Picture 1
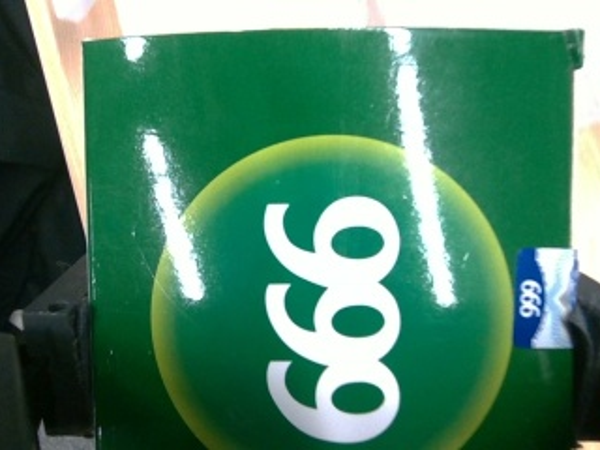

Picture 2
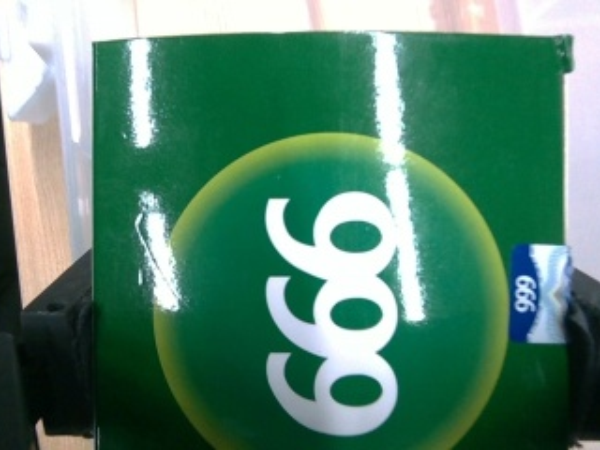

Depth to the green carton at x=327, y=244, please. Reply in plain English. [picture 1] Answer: The camera is 6.5 centimeters from the green carton at x=327, y=244.
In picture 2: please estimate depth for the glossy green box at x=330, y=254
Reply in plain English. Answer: It's 6.5 centimeters away.
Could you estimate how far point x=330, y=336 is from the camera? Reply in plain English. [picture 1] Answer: The depth is 6.6 centimeters.
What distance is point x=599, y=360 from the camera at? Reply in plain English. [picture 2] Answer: 6.8 centimeters.
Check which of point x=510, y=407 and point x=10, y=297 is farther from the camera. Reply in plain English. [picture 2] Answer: Point x=10, y=297 is more distant.
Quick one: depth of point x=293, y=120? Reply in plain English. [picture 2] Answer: 6.3 centimeters.
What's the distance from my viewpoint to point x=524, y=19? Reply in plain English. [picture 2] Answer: I'd estimate 25.1 centimeters.
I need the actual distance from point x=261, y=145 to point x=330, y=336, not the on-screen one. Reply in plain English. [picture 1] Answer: approx 3.2 centimeters
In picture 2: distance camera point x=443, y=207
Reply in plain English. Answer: Estimated at 6.6 centimeters.
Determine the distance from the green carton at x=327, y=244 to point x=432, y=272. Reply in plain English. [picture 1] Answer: Just about 1.7 centimeters.
